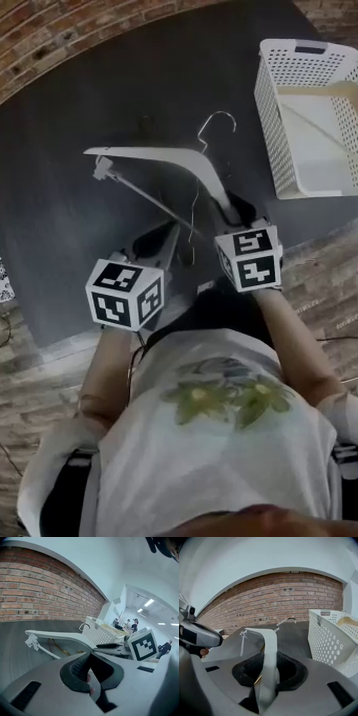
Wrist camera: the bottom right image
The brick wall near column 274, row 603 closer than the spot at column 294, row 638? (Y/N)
N
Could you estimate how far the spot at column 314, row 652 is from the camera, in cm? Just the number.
18.0
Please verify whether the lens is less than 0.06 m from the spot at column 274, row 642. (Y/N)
N
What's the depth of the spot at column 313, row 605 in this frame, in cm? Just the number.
55.5
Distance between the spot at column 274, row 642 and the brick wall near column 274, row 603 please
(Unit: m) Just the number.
0.626
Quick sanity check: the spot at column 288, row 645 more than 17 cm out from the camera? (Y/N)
Y
